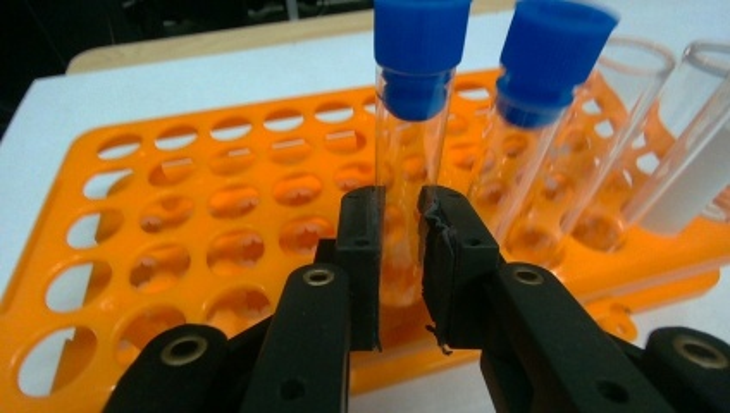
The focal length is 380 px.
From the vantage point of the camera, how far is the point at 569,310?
62 mm

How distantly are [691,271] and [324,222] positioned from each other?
122 mm

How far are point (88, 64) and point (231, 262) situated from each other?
0.34 metres

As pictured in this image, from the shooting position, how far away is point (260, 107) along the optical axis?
0.560ft

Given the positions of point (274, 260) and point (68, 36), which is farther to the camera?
point (68, 36)

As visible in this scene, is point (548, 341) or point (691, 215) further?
point (691, 215)

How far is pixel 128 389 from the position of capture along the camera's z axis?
0.170ft

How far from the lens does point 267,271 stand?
4.47 inches

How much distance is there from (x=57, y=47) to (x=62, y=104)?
110.2 cm

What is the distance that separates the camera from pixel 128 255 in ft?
0.38

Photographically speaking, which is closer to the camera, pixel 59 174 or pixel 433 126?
pixel 433 126

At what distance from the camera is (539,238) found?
0.370ft

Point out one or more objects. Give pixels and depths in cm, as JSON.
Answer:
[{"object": "rack", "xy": [198, 172], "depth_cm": 14.3}]

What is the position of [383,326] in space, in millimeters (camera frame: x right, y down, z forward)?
(4, 29, 93)

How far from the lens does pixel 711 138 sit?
9.7 centimetres

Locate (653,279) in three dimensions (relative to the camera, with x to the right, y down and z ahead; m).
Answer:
(0.094, 0.024, 0.120)

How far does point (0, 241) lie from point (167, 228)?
117 millimetres

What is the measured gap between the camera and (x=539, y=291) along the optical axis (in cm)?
6.7
